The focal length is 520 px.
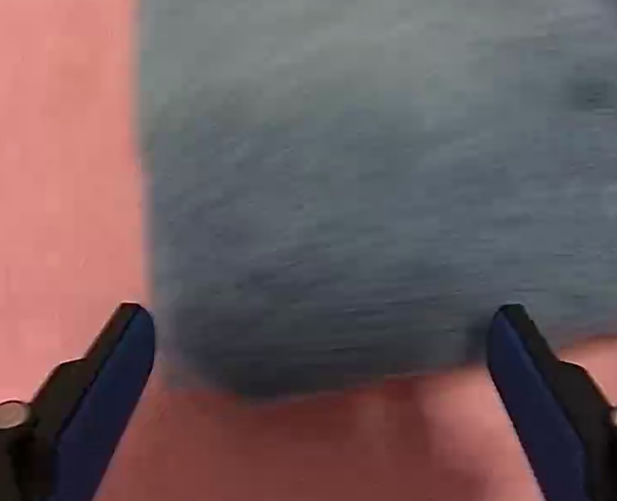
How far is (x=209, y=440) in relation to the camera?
6.43 inches

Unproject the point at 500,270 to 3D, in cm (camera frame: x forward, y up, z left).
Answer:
(14.9, -0.7, -5.7)

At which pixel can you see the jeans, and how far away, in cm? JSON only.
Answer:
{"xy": [402, 69], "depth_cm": 16.0}

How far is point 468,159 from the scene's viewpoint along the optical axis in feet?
0.490

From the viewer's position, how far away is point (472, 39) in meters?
0.165

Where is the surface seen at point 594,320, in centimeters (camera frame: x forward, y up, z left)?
(15.4, -2.6, -9.4)

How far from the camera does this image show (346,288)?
144 millimetres

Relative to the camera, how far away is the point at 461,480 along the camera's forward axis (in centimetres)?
16.7

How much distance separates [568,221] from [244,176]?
10.3 cm

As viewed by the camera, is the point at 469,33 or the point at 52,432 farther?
the point at 469,33

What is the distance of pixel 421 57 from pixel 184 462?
15.7cm

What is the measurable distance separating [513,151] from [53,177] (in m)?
0.153

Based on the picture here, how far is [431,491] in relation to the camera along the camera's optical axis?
0.166 metres

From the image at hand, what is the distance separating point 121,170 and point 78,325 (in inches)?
2.14

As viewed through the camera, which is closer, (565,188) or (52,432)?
(52,432)

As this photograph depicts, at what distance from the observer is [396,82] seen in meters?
0.159

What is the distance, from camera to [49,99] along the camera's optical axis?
16.5 centimetres
